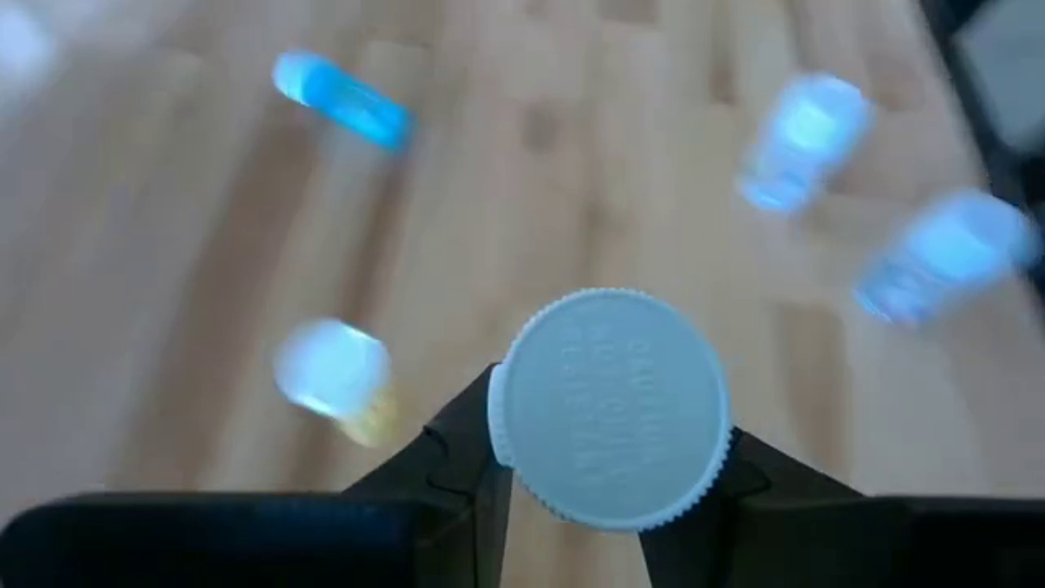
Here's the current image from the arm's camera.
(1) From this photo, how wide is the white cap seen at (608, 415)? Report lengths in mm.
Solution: 28
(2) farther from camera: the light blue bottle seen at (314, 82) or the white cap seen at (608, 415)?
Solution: light blue bottle
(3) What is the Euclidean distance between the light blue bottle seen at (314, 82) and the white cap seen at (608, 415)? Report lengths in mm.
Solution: 270
